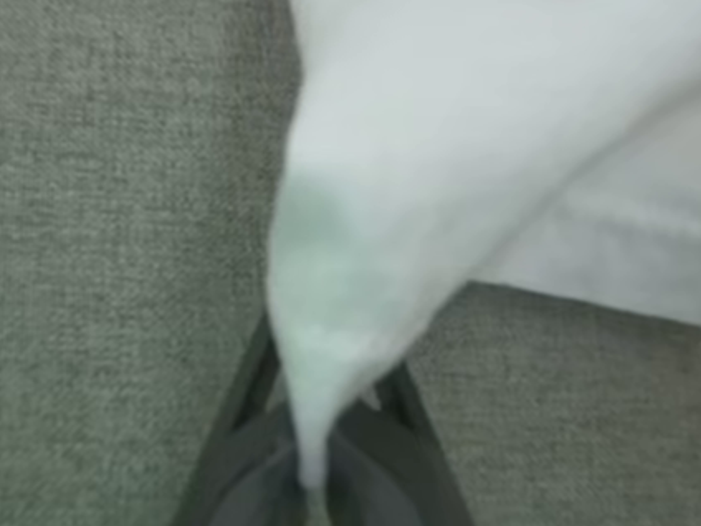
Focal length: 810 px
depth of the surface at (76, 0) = 11.3 cm
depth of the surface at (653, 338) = 12.3 cm
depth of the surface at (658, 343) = 12.3 cm
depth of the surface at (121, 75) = 11.0 cm
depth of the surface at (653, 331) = 12.3 cm
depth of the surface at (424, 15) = 10.1 cm
